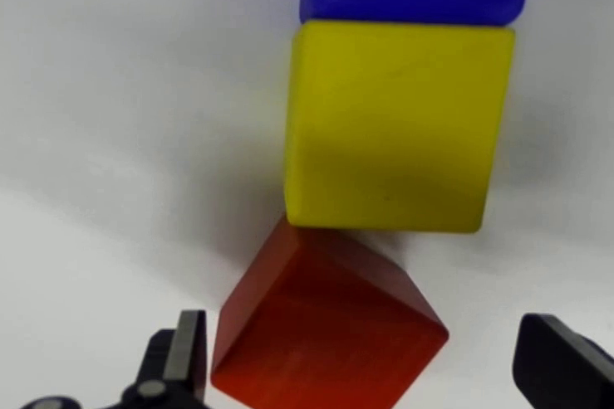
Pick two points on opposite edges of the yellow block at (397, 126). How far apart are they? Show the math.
Real size ~ 4.9 cm
Edge pixels: (394, 229), (402, 24)
Size in the image = sqrt((402 - 394)**2 + (229 - 24)**2) = 205 px
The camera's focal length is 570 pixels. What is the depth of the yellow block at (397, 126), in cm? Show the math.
Distance = focal length * real size / size in the image = 570 * 4.9 / 205 = 13.6 cm
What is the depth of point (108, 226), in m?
0.199
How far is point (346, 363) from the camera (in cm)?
15.8
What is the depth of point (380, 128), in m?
0.138
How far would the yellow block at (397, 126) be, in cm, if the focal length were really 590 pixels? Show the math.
Distance = focal length * real size / size in the image = 590 * 4.9 / 205 = 14.1 cm
